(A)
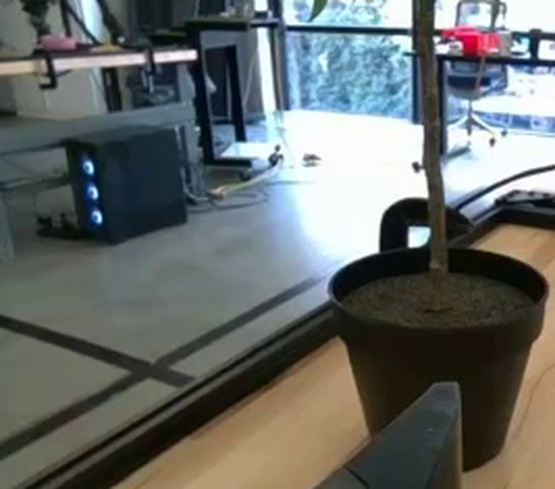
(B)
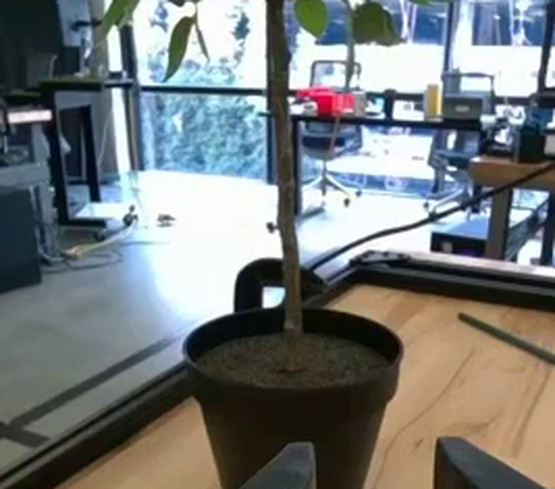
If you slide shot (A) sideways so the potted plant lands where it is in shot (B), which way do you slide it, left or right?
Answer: left
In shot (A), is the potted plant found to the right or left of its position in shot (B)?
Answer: right
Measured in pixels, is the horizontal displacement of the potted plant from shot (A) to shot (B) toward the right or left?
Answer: left
